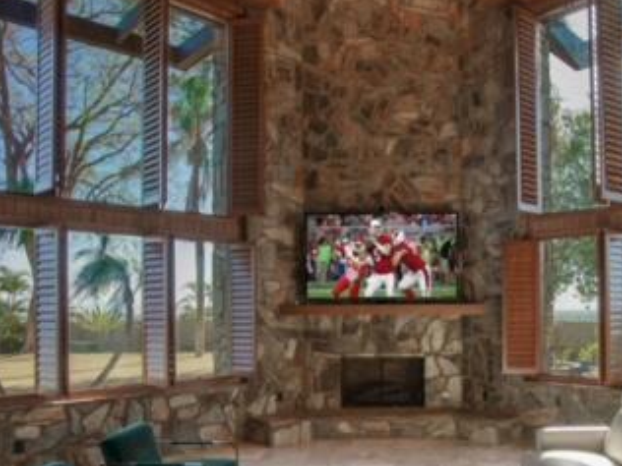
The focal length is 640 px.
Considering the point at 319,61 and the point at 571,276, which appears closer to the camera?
the point at 571,276

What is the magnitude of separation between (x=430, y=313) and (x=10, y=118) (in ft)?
13.9

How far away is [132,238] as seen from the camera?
636 centimetres

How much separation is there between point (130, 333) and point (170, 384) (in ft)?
1.98

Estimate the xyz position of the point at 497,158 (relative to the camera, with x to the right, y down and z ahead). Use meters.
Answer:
(2.02, -0.80, 6.88)

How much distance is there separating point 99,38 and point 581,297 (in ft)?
17.0

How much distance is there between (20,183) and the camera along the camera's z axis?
18.8 feet

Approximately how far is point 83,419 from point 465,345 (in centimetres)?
393

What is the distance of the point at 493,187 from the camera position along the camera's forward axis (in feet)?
22.6

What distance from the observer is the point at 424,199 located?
7.23 meters

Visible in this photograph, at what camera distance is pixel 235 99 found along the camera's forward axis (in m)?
6.96

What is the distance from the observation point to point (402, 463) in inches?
222

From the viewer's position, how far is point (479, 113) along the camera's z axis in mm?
7139

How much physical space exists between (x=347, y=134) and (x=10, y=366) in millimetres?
4072

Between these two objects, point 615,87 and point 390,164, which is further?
point 390,164

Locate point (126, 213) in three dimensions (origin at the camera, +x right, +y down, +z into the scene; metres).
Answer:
(-1.66, -0.16, 6.23)

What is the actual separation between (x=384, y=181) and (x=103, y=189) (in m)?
2.92

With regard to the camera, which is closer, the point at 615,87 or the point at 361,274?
the point at 615,87

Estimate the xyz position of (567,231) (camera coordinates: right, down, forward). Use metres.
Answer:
(2.55, -0.02, 6.17)

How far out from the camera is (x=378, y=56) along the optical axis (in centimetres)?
748

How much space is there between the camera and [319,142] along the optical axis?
7431 millimetres
